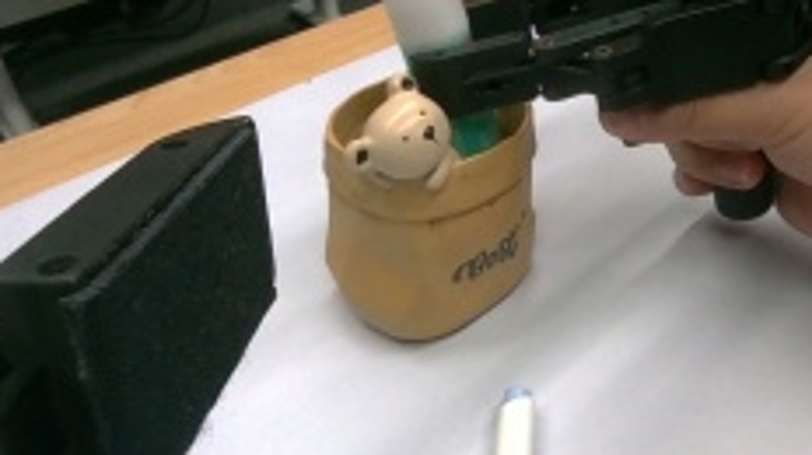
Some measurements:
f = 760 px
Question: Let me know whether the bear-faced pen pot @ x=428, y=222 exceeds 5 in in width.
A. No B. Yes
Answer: A.

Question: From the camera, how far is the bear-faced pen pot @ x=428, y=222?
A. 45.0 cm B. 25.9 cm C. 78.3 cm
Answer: B.

